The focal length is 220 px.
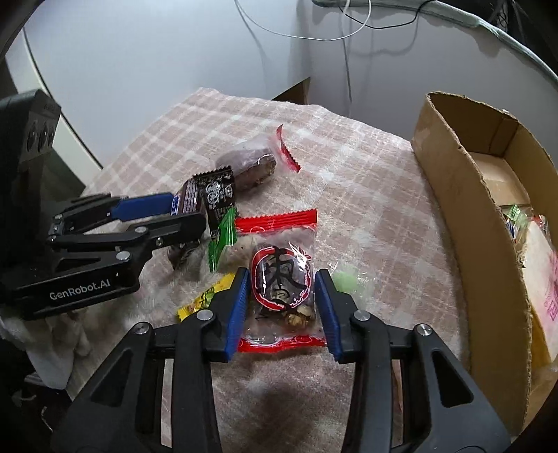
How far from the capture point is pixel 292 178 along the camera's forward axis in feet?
0.56

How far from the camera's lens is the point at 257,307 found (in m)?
0.10

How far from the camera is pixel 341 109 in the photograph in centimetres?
60.8

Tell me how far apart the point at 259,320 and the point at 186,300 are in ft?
0.20

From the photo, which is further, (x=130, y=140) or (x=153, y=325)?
(x=130, y=140)

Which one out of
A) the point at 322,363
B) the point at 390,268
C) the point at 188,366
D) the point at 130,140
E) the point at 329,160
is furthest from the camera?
the point at 130,140

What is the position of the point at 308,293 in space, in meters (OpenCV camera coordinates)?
(0.014, 0.036, 0.102)

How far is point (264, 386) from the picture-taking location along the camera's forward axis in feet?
0.31

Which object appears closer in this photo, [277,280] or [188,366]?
[188,366]

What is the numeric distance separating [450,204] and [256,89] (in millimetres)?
488

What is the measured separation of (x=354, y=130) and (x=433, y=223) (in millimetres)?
120

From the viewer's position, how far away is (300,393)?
0.297 ft

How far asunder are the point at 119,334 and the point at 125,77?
0.35 metres

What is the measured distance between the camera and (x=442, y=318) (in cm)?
9.6

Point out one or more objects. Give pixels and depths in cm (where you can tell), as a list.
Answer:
- small black packet (218, 195): 14.0 cm
- pale green sweet (344, 281): 12.3 cm
- yellow sweet (204, 298): 12.1 cm
- cardboard box (478, 244)
- white cloth (45, 348)

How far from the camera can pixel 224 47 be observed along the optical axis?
1.043 ft

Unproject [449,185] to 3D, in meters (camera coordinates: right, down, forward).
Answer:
(0.117, -0.024, 0.113)

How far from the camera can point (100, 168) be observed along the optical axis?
9.99 inches
